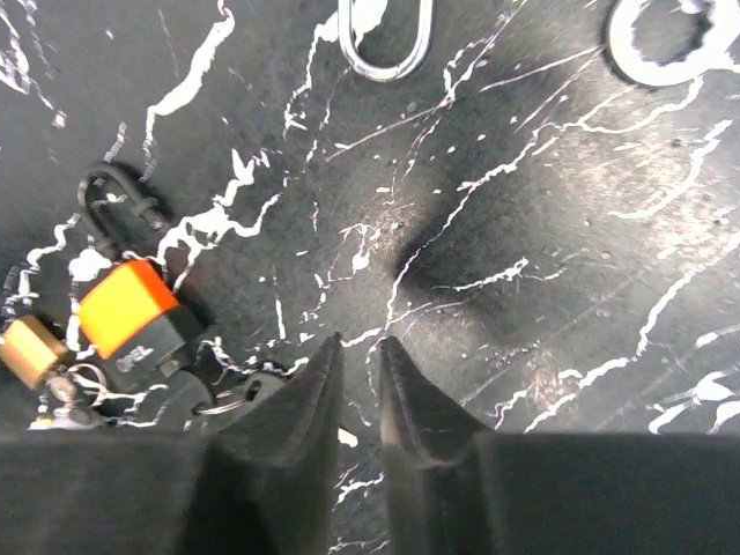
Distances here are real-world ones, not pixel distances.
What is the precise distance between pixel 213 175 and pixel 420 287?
92 mm

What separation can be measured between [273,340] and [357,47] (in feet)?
0.390

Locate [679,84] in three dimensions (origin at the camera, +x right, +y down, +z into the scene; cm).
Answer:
(9.1, -5.7, 14.7)

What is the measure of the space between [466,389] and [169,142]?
0.152 metres

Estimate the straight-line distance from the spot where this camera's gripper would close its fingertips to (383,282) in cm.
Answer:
4.7

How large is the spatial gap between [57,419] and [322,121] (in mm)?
193

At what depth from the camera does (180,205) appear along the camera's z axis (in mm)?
204

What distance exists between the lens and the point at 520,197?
0.169m

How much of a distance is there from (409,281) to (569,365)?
6.6cm

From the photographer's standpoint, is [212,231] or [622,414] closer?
[622,414]

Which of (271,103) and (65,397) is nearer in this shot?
(271,103)

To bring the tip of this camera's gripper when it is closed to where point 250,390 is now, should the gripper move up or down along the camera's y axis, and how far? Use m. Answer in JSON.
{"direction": "down", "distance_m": 0.028}

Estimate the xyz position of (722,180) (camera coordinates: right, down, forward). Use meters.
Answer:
(0.107, -0.029, 0.152)

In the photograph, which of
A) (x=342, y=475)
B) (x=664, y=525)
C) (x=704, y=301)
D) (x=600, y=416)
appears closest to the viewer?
(x=664, y=525)

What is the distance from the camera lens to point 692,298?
0.165 meters

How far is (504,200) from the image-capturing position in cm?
17.0

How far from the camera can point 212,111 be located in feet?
0.615

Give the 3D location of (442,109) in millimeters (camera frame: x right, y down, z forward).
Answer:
(24, -56, 166)

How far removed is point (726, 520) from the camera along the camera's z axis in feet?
0.099

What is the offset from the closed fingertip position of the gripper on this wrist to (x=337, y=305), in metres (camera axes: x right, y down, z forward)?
(-0.010, -0.009, 0.051)

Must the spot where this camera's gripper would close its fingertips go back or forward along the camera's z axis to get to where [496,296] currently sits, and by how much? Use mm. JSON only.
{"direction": "forward", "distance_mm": 32}

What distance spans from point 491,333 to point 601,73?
0.305 feet

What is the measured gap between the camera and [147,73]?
7.46 inches

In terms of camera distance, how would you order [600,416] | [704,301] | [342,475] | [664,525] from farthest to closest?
1. [342,475]
2. [600,416]
3. [704,301]
4. [664,525]

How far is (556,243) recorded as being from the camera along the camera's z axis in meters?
0.170

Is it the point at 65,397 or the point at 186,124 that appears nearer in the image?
the point at 186,124

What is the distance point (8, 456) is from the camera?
32 millimetres
